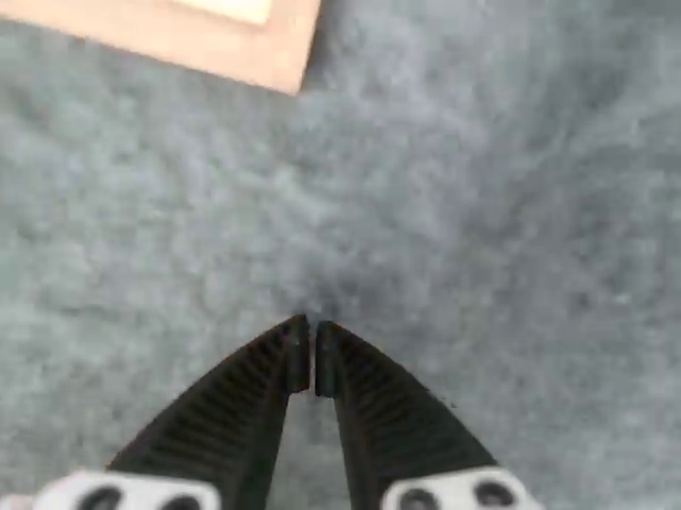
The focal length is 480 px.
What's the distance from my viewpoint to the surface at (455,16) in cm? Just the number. 10.5
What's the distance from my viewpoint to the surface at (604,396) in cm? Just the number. 13.6
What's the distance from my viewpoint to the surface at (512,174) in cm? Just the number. 11.5
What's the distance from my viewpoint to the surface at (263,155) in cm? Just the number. 10.9
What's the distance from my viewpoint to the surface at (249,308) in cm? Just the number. 11.9
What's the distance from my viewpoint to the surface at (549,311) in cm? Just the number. 12.6
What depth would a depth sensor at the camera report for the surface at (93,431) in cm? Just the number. 12.6
